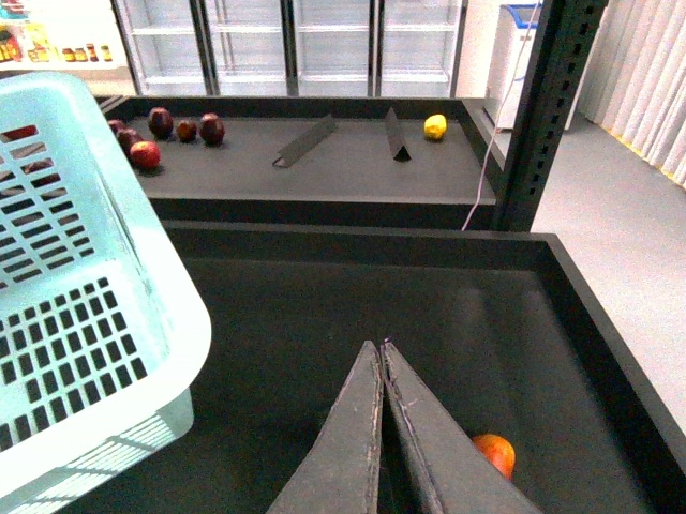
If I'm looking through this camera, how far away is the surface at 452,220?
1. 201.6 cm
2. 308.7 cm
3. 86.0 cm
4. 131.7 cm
3. 86.0 cm
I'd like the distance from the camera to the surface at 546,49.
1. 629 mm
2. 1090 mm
1. 629 mm
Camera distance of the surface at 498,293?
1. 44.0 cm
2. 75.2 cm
2. 75.2 cm
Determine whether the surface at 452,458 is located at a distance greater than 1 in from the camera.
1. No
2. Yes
2. Yes
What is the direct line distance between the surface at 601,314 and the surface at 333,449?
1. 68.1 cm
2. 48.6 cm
1. 68.1 cm
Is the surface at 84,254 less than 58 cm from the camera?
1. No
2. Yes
2. Yes
